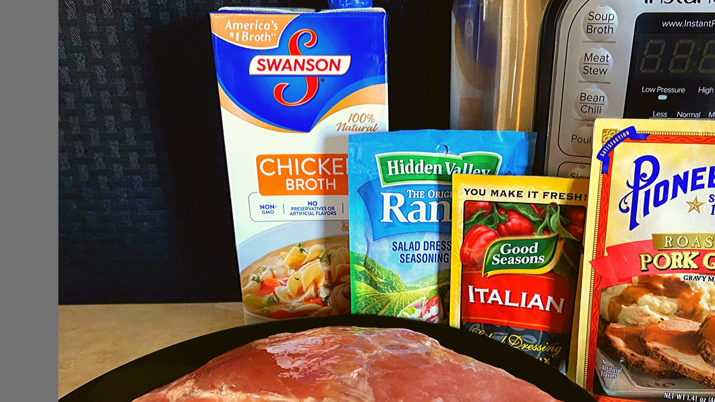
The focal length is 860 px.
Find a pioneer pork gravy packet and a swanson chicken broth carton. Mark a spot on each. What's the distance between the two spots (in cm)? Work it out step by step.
Pioneer pork gravy packet: at (709, 270), depth ≈ 44.4 cm
Swanson chicken broth carton: at (297, 143), depth ≈ 48.8 cm
Gap across the image ≈ 23.2 cm
Depth gap = 48.8 - 44.4 = 4.4 cm
Total distance = sqrt(gap across the image^2 + depth gap^2) = sqrt(23.2^2 + 4.4^2) = 23.6 cm
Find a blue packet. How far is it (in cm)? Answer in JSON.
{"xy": [415, 211], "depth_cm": 49.1}
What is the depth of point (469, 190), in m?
0.474
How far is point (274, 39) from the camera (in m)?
0.462
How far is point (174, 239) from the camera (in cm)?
57.1
